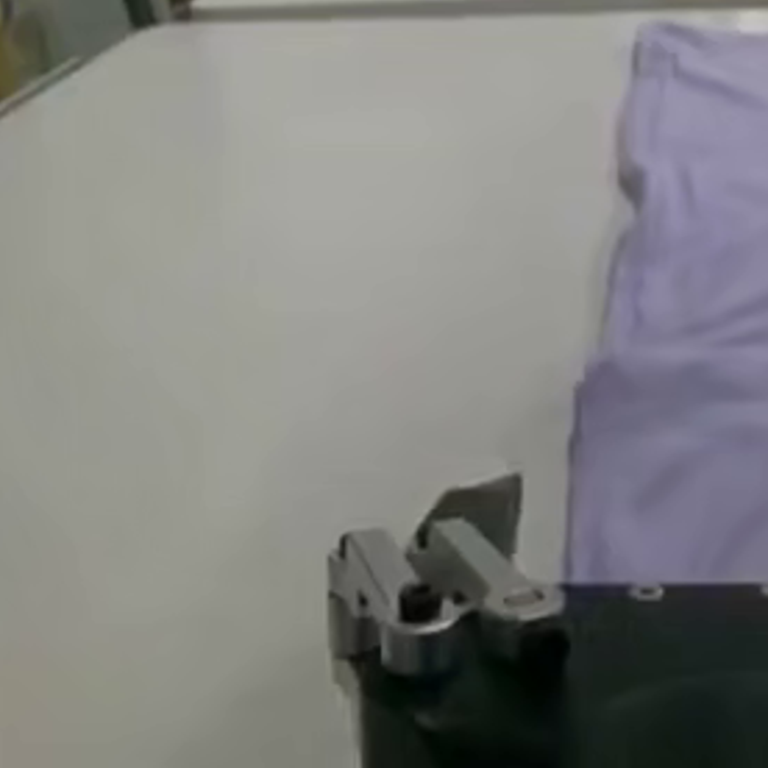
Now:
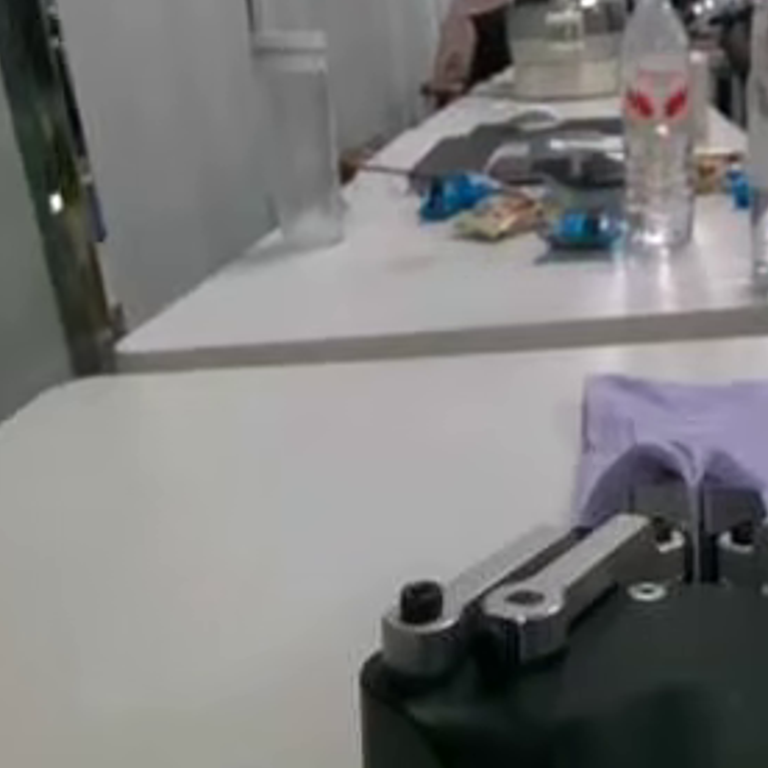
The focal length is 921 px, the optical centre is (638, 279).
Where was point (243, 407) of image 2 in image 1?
[307, 48]
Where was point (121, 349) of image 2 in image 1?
[194, 5]
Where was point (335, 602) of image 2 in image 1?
[389, 173]
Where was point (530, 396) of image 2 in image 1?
[558, 47]
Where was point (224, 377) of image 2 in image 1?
[289, 27]
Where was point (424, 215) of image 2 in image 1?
out of view
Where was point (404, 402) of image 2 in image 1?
[447, 48]
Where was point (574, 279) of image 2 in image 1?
out of view
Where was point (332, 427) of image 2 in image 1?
[385, 64]
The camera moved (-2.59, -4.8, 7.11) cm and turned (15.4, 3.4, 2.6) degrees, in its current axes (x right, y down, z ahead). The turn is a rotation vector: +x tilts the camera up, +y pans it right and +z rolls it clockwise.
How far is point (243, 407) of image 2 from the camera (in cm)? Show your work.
In image 1: (307, 48)
Lens distortion: small
Corrected for the turn = (307, 48) rotated by (-15.4, -3.4, -2.6) degrees = (249, 314)
Disparity in y = 314 - 407 = -93 px
Pixels from centre = 314 - 279 = 35 px
Depth = (focal length * move down - pixels from centre * move ahead) / disparity = (921 * (-4.8) - 35 * 7.11) / (-93) = (-4420.8 - 248.85) / (-93) = -4669.65 / (-93) = 50.2 cm
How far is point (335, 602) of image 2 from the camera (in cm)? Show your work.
In image 1: (389, 173)
Lens distortion: small
Corrected for the turn = (389, 173) rotated by (-15.4, -3.4, -2.6) degrees = (328, 436)
Disparity in y = 436 - 602 = -166 px
Pixels from centre = 436 - 279 = 157 px
Depth = (focal length * move down - pixels from centre * move ahead) / disparity = (921 * (-4.8) - 157 * 7.11) / (-166) = (-4420.8 - 1116.27) / (-166) = -5537.07 / (-166) = 33.4 cm
